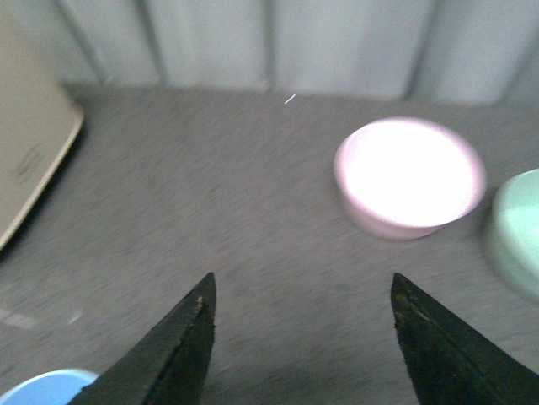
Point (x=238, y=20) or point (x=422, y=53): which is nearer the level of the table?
point (x=422, y=53)
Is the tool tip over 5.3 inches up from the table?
yes
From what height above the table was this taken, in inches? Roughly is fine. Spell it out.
eleven inches
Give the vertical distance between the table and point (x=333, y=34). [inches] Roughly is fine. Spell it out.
two inches
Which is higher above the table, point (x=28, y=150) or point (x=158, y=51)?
point (x=28, y=150)
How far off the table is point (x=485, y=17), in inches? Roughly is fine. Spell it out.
three inches
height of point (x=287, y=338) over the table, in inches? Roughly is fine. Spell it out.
zero inches
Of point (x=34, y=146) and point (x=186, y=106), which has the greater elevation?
point (x=34, y=146)
